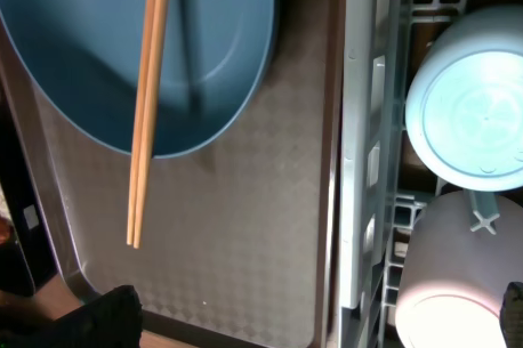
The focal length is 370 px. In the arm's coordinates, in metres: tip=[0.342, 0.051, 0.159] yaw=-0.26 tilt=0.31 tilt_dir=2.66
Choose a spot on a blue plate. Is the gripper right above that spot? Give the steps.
Blue plate: at (71, 15)
Going straight down, the gripper lands at: (364, 203)
Gap right in the picture ≈ -0.237 m
Gap up in the picture ≈ 0.083 m
Picture right, in the arm's axes = (cos(yaw), sin(yaw)) = (cos(-0.26), sin(-0.26)) = (0.966, -0.257)
Picture up, in the arm's axes = (-sin(yaw), cos(yaw)) = (0.257, 0.966)
Move = gap right * picture right + gap up * picture up = -0.237 * (0.966, -0.257) + 0.083 * (0.257, 0.966) = (-0.208, 0.141) m
Goal = tip + move = (0.342, 0.051) + (-0.208, 0.141) = (0.134, 0.192) m
Distance to move = sqrt((-0.208)^2 + 0.141^2) = 0.251 m
Lined up (within 0.02 m)? 0.251 >= 0.02, so no
